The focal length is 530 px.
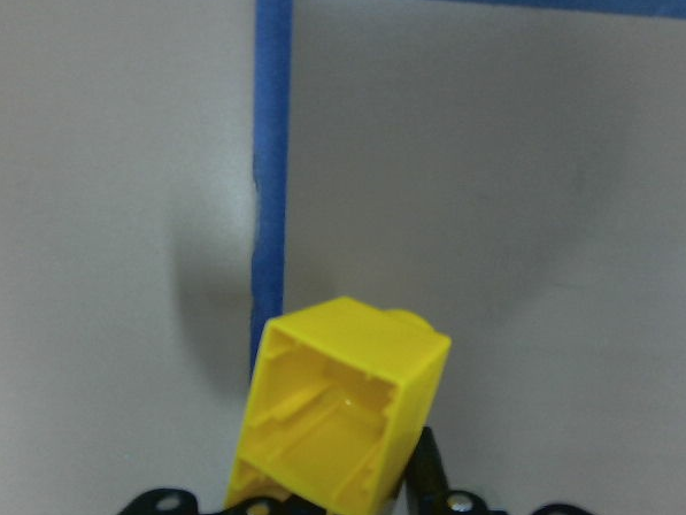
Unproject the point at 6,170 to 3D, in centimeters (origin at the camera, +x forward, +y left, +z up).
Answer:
(16.0, 10.0, 2.6)

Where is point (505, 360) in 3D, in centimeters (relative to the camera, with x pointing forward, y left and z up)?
(18.0, -5.5, -3.5)

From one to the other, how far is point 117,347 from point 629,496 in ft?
0.630

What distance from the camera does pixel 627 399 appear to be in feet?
0.610

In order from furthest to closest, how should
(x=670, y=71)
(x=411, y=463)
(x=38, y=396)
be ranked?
1. (x=38, y=396)
2. (x=670, y=71)
3. (x=411, y=463)

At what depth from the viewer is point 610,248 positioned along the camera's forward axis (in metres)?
0.172

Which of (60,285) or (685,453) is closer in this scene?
(60,285)

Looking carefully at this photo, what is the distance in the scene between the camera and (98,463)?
0.186 meters

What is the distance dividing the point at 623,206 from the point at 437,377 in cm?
8.7

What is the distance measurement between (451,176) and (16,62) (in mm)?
130

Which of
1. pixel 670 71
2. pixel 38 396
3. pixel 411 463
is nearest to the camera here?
pixel 411 463

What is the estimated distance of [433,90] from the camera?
0.518 feet

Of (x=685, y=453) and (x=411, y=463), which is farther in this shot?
(x=685, y=453)

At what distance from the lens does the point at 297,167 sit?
0.534ft

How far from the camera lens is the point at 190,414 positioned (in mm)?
183

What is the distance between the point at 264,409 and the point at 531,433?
0.106 m

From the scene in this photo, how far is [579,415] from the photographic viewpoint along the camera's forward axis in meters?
0.187

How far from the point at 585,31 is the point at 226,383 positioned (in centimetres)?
15.6

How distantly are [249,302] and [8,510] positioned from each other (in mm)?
119

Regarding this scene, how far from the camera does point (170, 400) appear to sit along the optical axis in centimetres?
18.1

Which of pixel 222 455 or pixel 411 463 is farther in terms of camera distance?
pixel 222 455

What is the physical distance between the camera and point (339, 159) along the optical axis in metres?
0.162

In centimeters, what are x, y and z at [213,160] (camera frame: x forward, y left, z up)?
(16.1, 3.9, 2.9)
